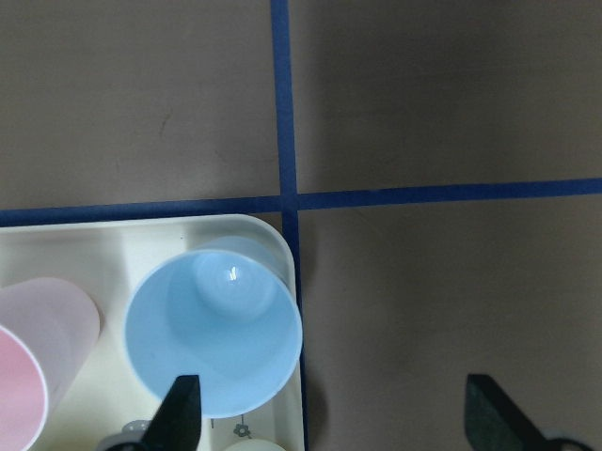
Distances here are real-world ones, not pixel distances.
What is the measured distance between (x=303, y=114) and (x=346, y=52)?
0.043 meters

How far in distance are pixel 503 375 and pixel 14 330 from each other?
283mm

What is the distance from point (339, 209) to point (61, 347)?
6.51 inches

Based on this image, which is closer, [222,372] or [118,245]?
[222,372]

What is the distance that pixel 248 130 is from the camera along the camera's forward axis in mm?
257

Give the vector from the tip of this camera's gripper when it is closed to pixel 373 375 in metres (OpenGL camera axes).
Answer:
(0.034, -0.040, -0.127)

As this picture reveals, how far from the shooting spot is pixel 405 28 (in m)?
0.251

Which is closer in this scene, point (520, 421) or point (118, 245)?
point (520, 421)

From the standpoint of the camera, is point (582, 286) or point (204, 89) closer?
point (204, 89)

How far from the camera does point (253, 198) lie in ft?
0.866

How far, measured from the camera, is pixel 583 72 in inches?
10.20

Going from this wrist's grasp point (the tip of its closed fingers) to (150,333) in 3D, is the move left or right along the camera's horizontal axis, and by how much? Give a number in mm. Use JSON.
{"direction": "left", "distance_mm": 86}

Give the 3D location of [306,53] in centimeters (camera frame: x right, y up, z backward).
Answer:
(0.2, 10.0, -25.1)

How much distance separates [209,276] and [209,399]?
83mm

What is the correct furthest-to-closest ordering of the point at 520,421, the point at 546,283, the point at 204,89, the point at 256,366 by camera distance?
the point at 546,283 > the point at 204,89 > the point at 256,366 > the point at 520,421

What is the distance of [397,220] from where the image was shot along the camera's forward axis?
0.270 m

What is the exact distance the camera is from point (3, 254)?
26.1 centimetres

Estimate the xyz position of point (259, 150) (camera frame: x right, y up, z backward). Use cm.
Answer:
(-2.6, 4.6, -25.9)

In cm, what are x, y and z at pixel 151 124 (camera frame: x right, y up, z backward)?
(-8.8, 6.0, -25.4)

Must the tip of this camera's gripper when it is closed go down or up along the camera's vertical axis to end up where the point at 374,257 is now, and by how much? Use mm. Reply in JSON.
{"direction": "up", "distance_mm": 38}

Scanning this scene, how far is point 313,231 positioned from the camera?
26.9cm

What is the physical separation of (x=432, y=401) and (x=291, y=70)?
23.1 cm

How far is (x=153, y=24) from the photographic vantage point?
0.803ft

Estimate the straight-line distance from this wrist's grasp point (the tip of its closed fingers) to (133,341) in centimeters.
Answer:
9.5

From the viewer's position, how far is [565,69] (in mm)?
258

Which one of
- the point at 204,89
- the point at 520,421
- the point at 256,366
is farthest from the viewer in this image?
the point at 204,89

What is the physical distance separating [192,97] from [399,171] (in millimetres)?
130
